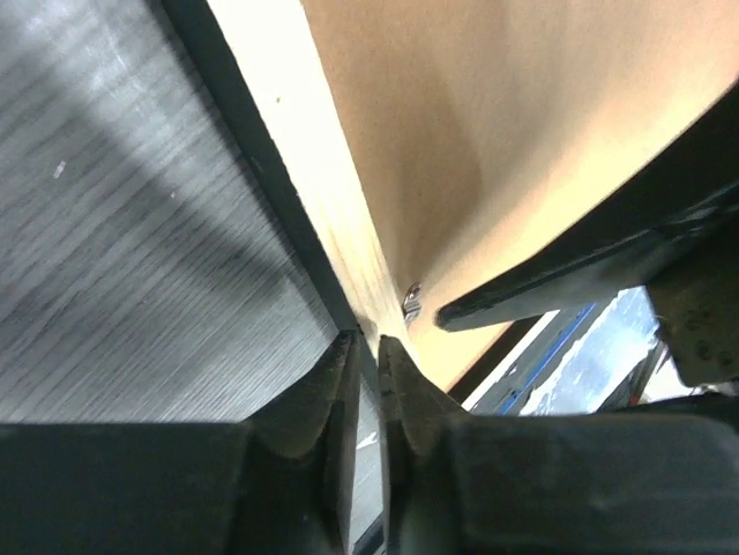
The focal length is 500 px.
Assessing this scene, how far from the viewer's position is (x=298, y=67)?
3.85 inches

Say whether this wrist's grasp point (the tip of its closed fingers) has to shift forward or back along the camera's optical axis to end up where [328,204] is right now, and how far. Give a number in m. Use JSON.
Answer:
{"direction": "back", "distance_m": 0.029}

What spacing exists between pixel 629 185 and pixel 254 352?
11.5 centimetres

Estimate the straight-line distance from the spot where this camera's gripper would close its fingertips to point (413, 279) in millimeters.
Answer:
40

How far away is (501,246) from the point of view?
0.714 feet

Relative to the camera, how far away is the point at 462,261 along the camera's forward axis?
201 mm

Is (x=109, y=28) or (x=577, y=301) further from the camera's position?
(x=577, y=301)

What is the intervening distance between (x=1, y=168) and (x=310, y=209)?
59mm

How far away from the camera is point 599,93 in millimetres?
208

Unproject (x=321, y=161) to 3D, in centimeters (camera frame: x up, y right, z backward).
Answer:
(2.6, -1.1, -11.3)

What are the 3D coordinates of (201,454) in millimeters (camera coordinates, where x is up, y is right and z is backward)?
(-12, -11, -33)

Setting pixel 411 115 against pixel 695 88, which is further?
pixel 695 88

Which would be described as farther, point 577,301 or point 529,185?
point 529,185

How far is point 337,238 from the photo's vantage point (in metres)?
0.13

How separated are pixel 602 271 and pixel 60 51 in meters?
0.14

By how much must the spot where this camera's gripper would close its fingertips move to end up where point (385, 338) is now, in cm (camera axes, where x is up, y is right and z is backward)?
(0.2, 0.6, 0.9)

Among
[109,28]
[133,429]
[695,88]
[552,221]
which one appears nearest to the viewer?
[133,429]

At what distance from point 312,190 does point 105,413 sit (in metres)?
0.07

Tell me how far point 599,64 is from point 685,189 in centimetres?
9.9

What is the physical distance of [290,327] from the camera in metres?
0.15

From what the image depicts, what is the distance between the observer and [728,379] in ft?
0.50

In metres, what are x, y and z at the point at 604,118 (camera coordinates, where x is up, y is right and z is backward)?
(0.071, 0.106, -0.222)

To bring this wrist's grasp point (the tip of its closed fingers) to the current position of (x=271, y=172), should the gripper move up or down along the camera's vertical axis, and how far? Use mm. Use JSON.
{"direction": "up", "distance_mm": 42}

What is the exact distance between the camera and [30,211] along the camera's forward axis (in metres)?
0.09

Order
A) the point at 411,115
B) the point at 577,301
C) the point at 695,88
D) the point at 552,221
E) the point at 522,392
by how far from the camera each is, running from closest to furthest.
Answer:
1. the point at 411,115
2. the point at 577,301
3. the point at 552,221
4. the point at 695,88
5. the point at 522,392

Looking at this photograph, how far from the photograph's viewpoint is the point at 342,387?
104mm

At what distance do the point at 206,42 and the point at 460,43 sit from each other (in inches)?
2.88
